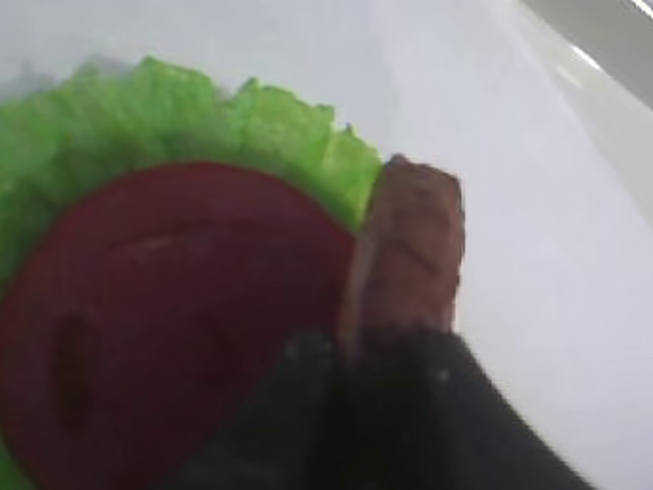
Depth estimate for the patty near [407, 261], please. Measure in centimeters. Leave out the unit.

12.4

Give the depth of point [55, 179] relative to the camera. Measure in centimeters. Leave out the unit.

19.0

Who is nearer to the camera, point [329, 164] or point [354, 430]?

point [354, 430]

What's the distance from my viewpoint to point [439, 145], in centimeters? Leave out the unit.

23.7

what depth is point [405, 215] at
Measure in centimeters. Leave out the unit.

12.9

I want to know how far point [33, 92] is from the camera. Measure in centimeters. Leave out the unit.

20.5

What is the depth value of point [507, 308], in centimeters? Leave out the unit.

24.7

